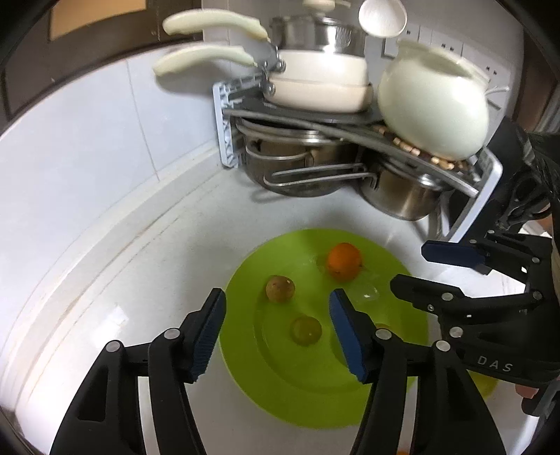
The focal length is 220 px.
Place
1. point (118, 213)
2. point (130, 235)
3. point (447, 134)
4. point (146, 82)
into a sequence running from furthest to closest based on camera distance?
point (130, 235), point (118, 213), point (146, 82), point (447, 134)

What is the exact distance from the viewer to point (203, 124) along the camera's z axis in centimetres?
31.4

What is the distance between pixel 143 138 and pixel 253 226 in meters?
0.206

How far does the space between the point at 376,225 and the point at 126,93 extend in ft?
1.296

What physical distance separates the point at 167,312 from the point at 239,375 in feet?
0.364

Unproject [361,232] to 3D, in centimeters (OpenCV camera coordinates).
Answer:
(11.8, -0.4, 28.8)

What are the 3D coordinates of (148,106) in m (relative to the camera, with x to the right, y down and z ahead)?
(-0.175, -0.175, 0.211)

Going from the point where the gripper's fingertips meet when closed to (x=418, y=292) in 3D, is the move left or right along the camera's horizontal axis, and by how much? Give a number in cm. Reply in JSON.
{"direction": "right", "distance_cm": 9.1}

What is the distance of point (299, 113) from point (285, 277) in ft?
0.660

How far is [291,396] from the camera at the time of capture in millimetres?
147

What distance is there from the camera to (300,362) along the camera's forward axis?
0.571 ft

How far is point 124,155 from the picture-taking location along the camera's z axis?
8.67 inches

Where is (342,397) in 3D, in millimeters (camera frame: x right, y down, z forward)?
(57, 143, 144)

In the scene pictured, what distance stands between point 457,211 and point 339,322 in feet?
1.156

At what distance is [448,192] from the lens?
1.075ft

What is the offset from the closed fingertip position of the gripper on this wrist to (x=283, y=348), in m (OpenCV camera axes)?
(0.006, 0.072, 0.052)

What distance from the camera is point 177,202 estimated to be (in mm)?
327

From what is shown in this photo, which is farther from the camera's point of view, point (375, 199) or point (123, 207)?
point (375, 199)

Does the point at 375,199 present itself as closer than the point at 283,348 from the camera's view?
No

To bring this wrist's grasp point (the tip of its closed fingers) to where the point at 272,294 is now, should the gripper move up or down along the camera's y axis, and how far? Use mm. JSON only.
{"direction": "down", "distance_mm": 23}

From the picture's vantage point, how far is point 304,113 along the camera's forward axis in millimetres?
241

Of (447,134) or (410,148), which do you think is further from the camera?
(410,148)

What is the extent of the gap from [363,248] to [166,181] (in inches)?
11.74

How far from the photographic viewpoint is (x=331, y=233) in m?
0.258

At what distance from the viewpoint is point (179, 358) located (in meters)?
0.066

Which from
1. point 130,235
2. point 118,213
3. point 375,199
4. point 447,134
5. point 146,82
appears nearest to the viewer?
point 447,134

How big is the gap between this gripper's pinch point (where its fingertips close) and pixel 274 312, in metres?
0.089
